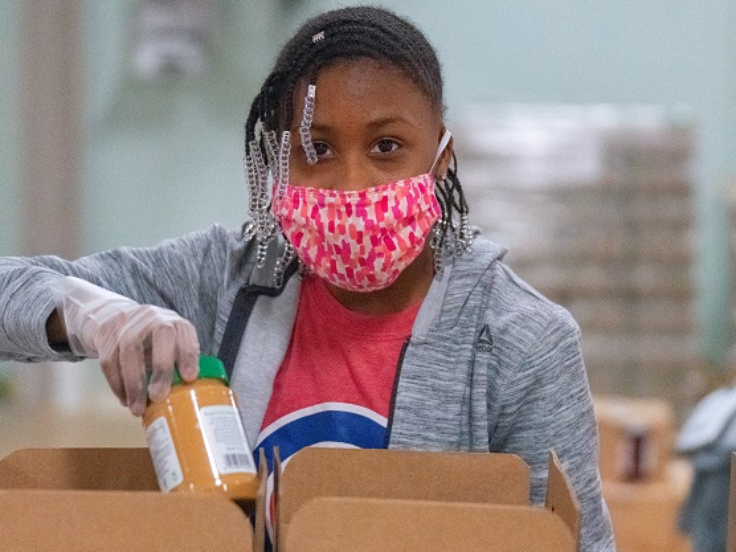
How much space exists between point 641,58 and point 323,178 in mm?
8416

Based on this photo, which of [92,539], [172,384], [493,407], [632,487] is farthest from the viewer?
[632,487]

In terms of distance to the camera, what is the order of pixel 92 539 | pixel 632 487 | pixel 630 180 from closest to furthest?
1. pixel 92 539
2. pixel 632 487
3. pixel 630 180

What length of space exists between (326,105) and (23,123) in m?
9.03

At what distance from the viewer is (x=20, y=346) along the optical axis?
108 inches

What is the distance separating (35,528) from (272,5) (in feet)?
32.0

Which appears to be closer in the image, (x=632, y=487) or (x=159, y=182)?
(x=632, y=487)

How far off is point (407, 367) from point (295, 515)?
97 centimetres

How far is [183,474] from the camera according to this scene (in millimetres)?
2127

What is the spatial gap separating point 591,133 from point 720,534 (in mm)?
4989

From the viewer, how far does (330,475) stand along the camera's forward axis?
2213mm

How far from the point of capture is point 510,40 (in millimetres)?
11335

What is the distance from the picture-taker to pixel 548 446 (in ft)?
9.10

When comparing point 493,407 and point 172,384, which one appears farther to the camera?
point 493,407

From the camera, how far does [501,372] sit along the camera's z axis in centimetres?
284

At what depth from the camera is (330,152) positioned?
2931 mm

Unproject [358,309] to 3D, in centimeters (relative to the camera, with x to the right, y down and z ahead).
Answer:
(-1, 4, 308)

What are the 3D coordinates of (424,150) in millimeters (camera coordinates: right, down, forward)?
(70, -157, 3002)

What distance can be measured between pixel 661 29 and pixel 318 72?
27.6ft

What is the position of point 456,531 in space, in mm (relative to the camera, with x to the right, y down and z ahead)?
(69, 200, 1889)

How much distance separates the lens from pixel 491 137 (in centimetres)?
1032

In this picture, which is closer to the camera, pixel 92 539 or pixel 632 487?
pixel 92 539

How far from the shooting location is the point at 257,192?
122 inches
